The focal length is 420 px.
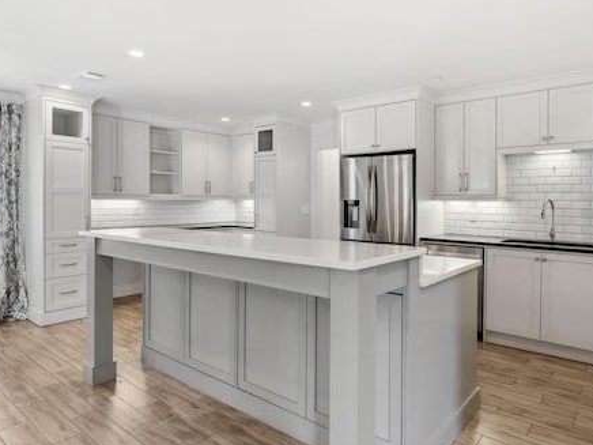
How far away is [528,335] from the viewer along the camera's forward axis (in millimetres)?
3544

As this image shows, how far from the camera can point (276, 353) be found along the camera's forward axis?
7.93 feet

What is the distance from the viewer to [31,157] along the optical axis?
15.5 feet

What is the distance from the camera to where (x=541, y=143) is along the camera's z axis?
12.1 feet

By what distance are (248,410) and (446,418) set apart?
1166 millimetres

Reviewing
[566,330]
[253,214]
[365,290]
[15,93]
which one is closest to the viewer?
[365,290]

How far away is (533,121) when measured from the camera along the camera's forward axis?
374 centimetres

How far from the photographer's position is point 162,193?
620cm

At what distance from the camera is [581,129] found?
3.49 m

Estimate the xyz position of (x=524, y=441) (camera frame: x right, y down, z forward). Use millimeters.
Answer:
(1246, 1194, 2194)

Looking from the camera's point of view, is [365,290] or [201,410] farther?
[201,410]

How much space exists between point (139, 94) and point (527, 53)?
154 inches

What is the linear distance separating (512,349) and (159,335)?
3.03 metres

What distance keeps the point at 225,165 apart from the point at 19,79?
3002mm

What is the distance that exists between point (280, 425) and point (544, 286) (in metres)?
2.53

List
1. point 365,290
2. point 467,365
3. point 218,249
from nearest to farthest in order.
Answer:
point 365,290 < point 218,249 < point 467,365

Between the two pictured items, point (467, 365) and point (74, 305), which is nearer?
point (467, 365)

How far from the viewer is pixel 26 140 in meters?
4.82

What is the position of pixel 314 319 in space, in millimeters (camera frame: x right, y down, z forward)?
(104, 513, 2223)

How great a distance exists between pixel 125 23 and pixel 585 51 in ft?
11.1

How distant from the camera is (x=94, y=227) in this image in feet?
18.4

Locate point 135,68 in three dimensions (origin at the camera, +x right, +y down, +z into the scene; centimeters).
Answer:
(-142, -137, 384)

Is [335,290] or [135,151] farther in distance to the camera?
[135,151]
